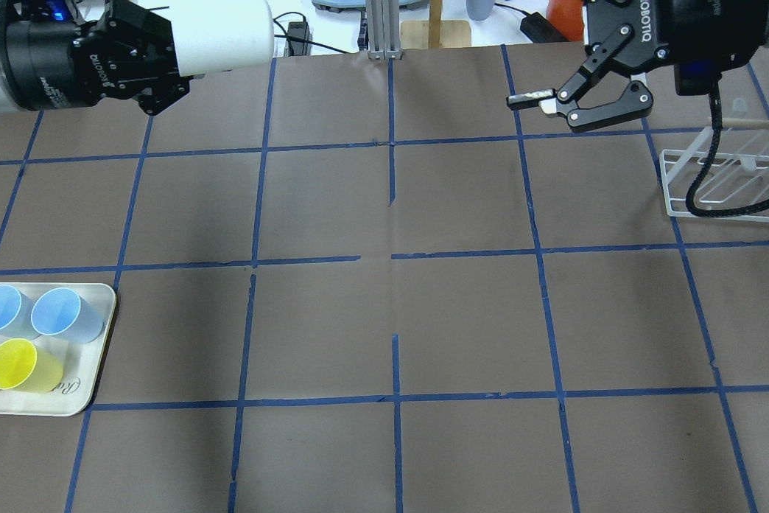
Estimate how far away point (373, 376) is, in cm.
79.9
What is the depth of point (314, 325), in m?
0.837
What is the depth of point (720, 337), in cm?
79.9
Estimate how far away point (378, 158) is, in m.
0.968
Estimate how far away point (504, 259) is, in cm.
86.6
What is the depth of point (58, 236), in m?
0.940
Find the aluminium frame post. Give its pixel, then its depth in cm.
(382, 16), 97.1 cm
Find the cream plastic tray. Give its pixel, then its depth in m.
(24, 349), 0.799 m
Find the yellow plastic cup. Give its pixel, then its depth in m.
(14, 364), 0.806 m
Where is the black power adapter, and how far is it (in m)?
(535, 26), 1.153 m
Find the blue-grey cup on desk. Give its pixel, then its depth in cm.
(473, 7), 117.6 cm
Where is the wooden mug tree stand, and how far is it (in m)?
(436, 32), 1.169 m
